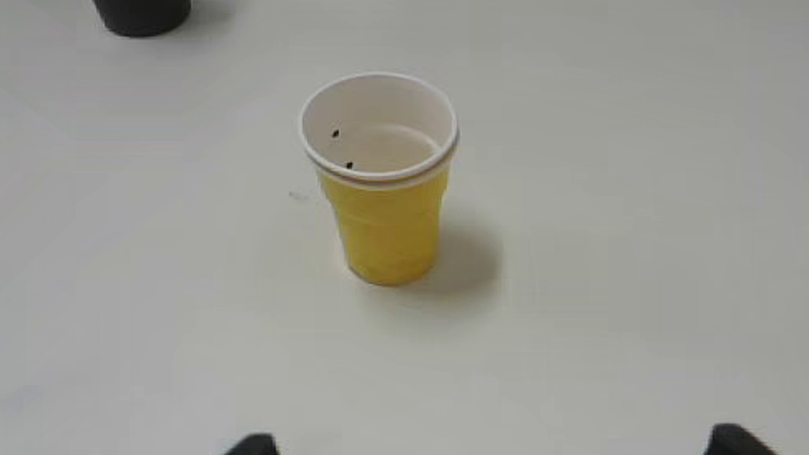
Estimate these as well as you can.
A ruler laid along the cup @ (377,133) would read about 0.09 m.
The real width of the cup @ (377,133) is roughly 0.06 m.
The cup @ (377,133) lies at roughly 0.39 m from the camera.
